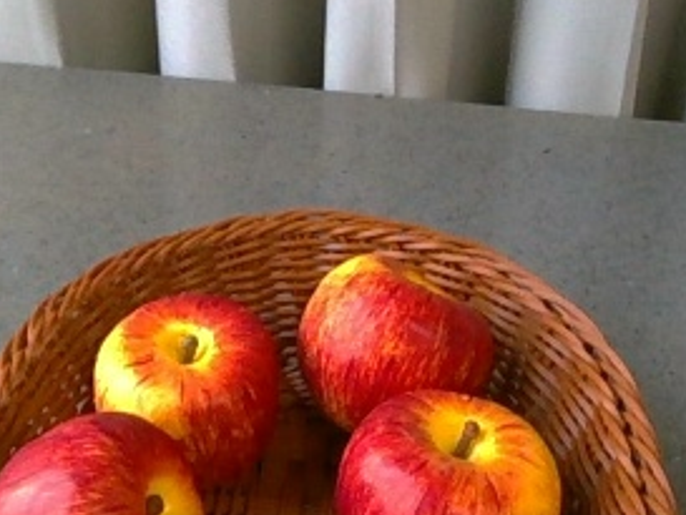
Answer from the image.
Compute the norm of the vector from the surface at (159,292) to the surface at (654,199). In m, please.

Approximately 0.327 m.

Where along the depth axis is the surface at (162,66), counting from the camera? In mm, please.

About 726 mm from the camera.

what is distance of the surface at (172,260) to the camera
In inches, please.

Around 16.9 in.

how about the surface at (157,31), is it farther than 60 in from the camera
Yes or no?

no

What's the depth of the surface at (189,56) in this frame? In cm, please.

Estimated at 71.0 cm.

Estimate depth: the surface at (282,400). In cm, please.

Maybe 42.3 cm.

